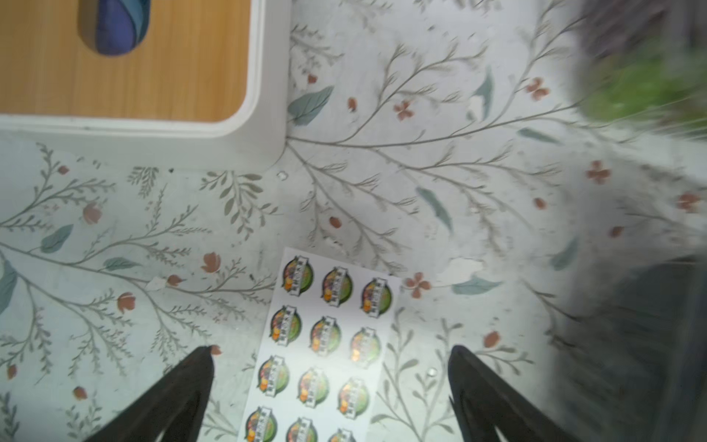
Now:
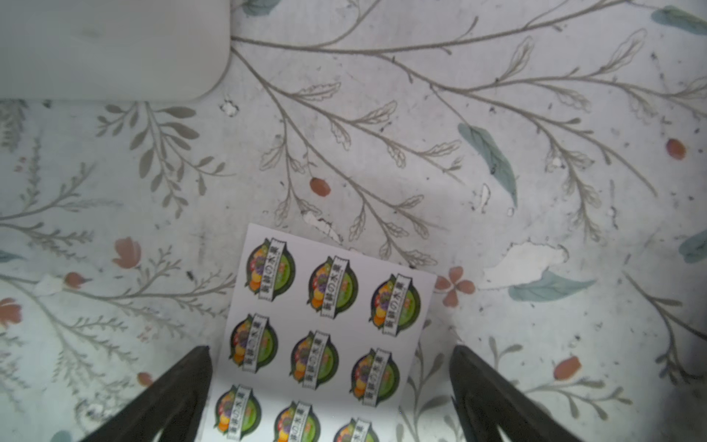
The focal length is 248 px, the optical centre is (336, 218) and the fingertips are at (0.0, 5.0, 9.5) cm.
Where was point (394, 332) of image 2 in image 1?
[376, 316]
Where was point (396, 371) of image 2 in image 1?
[379, 342]
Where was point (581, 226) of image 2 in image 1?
[491, 248]
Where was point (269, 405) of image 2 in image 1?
[295, 369]
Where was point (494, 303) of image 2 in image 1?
[443, 296]
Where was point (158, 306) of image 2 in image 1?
[228, 298]
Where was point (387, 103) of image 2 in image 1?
[375, 174]
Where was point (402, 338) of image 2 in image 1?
[381, 319]
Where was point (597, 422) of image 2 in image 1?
[514, 376]
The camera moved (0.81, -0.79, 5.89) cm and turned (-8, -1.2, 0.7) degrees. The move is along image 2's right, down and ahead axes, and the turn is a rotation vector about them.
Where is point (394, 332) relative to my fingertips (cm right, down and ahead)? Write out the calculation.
Match in image 1: (376, 316)
Lens distortion: small
Without the rotation = (376, 316) rotated by (8, 1.2, -0.7) degrees = (380, 278)
Disparity in y = 278 - 332 = -54 px
Pixels from centre = 278 - 218 = 60 px
Depth = (focal length * move down - pixels from centre * move ahead) / disparity = (248 * (-0.79) - 60 * 5.89) / (-54) = (-195.92 - 353.4) / (-54) = -549.32 / (-54) = 10.2 cm
Right of the camera ≈ 2.4 cm
Down from the camera ≈ 4.4 cm
Offset = (right, down, depth) - fingertips = (2.4, 4.4, 10.2) - (0.0, 5.0, 9.5) = (2.4, -0.6, 0.7) cm
Is that point where the fingertips would close? maybe
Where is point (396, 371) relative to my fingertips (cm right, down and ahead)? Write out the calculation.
Match in image 1: (379, 342)
Lens distortion: small
Without the rotation = (379, 342) rotated by (8, 1.2, -0.7) degrees = (383, 301)
Disparity in y = 301 - 371 = -70 px
Pixels from centre = 301 - 218 = 83 px
Depth = (focal length * move down - pixels from centre * move ahead) / disparity = (248 * (-0.79) - 83 * 5.89) / (-70) = (-195.92 - 488.87) / (-70) = -684.79 / (-70) = 9.8 cm
Right of the camera ≈ 2.4 cm
Down from the camera ≈ 5.7 cm
Offset = (right, down, depth) - fingertips = (2.4, 5.7, 9.8) - (0.0, 5.0, 9.5) = (2.4, 0.7, 0.3) cm
Is that point where the fingertips would close? maybe
